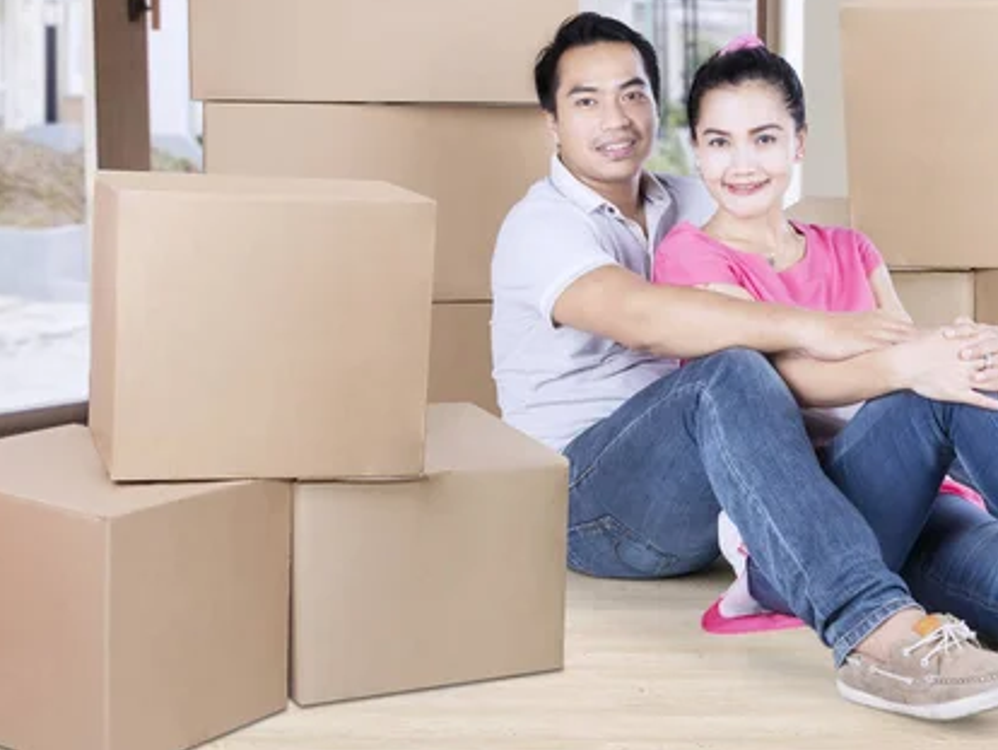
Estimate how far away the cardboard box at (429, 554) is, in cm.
185.6
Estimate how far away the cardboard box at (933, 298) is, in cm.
258.2
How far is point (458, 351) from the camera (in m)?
2.756
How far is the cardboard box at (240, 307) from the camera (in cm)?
171.6
